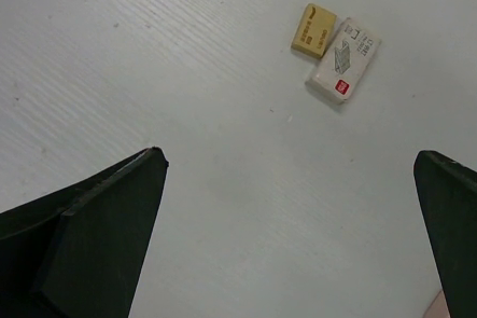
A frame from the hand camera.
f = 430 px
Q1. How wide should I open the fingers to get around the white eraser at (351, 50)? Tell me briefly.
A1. Maybe 1 in.

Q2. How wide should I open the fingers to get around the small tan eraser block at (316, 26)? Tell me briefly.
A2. Maybe 1 in.

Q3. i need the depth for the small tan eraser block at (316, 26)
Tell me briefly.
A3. About 12 in.

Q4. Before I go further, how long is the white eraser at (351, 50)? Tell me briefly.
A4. My estimate is 2 in.

